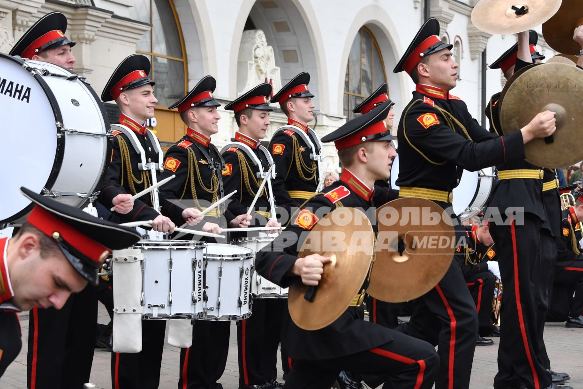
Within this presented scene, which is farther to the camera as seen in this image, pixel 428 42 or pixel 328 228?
pixel 428 42

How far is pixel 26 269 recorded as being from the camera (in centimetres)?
300

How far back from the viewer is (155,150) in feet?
21.3

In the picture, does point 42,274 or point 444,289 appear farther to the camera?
point 444,289

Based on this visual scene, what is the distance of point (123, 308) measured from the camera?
5671 millimetres

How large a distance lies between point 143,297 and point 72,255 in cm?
277

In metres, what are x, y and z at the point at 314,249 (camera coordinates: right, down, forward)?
(0.10, 0.24, 4.57)

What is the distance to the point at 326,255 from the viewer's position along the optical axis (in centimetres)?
451

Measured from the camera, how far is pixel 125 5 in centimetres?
1469

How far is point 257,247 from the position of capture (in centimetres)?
686

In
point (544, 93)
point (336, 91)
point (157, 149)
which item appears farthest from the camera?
point (336, 91)

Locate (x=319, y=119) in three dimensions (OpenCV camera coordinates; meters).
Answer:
(0.56, -1.51, 21.28)

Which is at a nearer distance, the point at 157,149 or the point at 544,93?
the point at 544,93

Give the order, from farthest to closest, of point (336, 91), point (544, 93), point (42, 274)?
point (336, 91) → point (544, 93) → point (42, 274)

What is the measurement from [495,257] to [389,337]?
6.31 metres

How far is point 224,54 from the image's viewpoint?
17.8 metres

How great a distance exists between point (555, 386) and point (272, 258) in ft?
9.98

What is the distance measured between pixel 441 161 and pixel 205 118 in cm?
211

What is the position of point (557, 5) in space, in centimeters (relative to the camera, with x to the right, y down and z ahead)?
(149, -106, 583)

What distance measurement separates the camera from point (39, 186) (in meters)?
4.84

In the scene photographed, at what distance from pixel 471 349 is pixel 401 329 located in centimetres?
93

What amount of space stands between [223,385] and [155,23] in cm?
1037

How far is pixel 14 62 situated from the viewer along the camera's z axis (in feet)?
16.3
